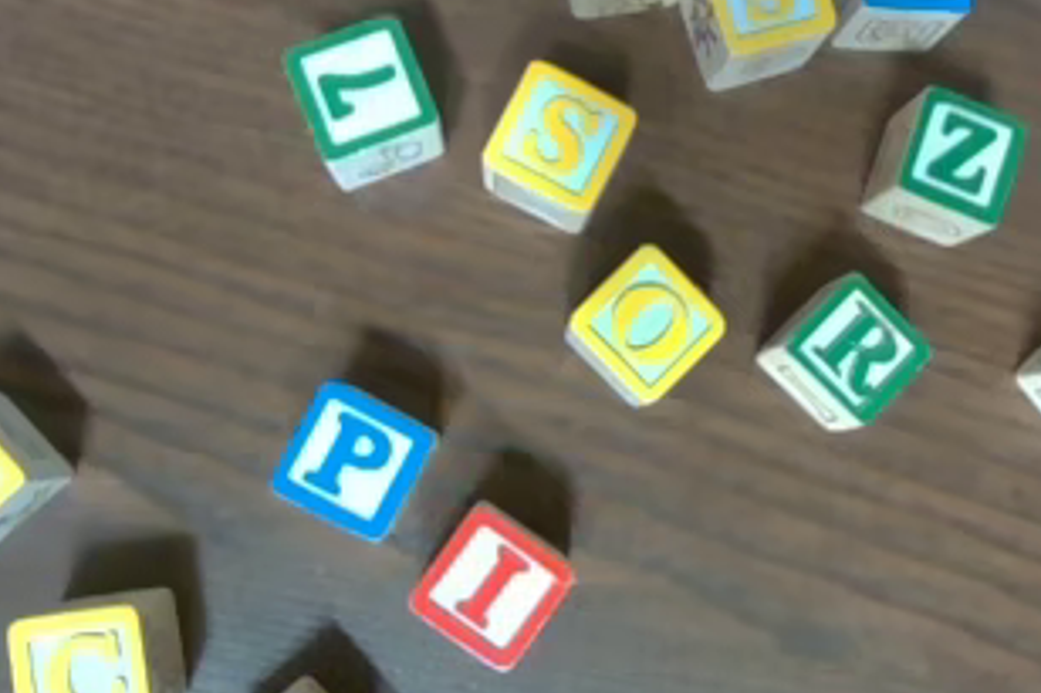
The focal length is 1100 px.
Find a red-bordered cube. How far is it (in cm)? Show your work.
Position in the image: (491, 586)
Endpoints: (454, 642), (531, 534)
Span in pixels = sqrt((531 - 454)**2 + (642 - 534)**2) = 133 px
Actual span ~ 3.2 cm
Depth = focal length * actual span / span in pixels = 1100 * 3.2 / 133 = 26.5 cm
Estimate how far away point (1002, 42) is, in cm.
31.9
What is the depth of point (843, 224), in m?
0.312
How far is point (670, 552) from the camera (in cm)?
30.3
